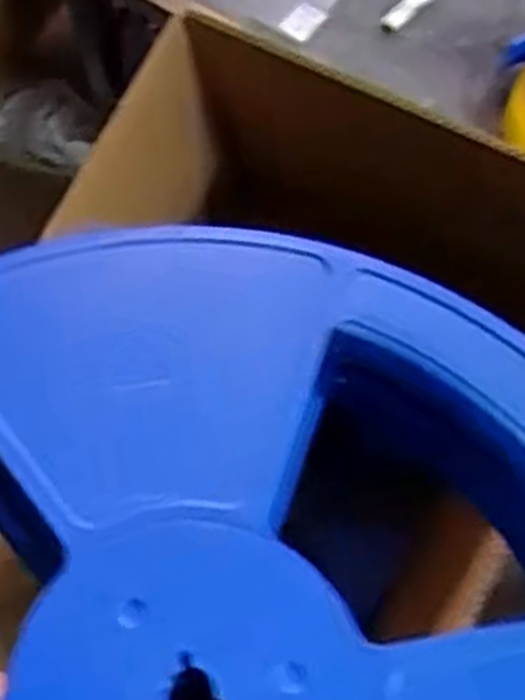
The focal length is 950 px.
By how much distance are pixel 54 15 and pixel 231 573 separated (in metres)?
1.222

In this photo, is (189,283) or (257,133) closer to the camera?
(189,283)

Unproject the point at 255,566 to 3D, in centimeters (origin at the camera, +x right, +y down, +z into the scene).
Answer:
(-0.3, 6.3, 29.5)

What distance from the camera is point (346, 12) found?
0.886 metres

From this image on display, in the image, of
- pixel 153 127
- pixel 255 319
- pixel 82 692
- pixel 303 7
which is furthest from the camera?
pixel 303 7

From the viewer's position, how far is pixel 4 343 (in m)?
0.338

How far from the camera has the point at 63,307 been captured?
0.345 meters

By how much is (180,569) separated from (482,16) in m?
0.726

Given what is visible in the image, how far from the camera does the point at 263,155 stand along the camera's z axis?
688 millimetres

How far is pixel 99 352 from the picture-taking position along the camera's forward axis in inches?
13.42

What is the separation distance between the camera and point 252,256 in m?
0.358

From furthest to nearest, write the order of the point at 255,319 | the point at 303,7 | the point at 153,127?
the point at 303,7 → the point at 153,127 → the point at 255,319

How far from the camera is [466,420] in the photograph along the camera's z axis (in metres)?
0.363

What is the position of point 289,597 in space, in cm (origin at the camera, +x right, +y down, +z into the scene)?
(0.7, 7.1, 29.1)

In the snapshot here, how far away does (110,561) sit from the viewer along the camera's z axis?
294 mm

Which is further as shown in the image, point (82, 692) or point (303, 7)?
point (303, 7)

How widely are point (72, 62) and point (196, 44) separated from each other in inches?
28.92

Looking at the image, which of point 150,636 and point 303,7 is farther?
point 303,7

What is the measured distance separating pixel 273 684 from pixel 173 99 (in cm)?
46.3

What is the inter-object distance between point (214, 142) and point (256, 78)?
0.063 metres

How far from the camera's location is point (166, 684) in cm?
27.8

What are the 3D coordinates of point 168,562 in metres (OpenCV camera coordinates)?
(-0.029, 0.063, 0.295)
